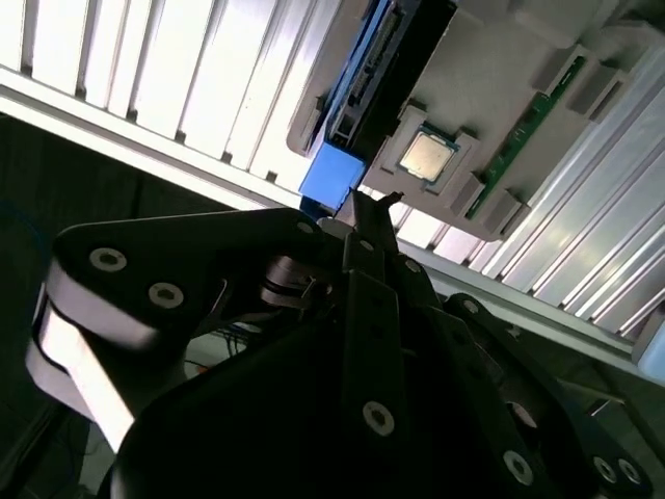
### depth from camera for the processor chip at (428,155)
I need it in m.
0.317

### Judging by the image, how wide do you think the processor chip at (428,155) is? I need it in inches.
1.3

